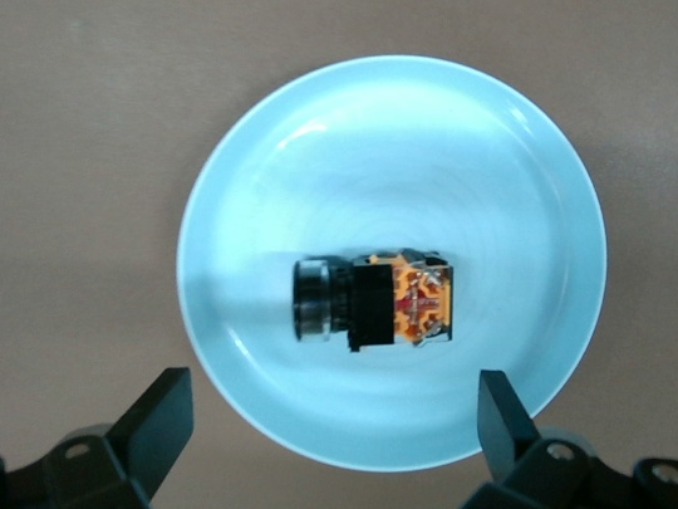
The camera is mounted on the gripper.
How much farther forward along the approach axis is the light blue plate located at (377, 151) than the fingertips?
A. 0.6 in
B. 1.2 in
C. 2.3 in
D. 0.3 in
C
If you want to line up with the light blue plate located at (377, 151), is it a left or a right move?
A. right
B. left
A
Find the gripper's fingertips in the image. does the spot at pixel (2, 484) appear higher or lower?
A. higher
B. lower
B
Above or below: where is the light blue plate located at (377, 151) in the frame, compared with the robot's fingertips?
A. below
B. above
B
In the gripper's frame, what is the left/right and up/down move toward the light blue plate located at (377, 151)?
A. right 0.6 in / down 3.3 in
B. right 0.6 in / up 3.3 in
B
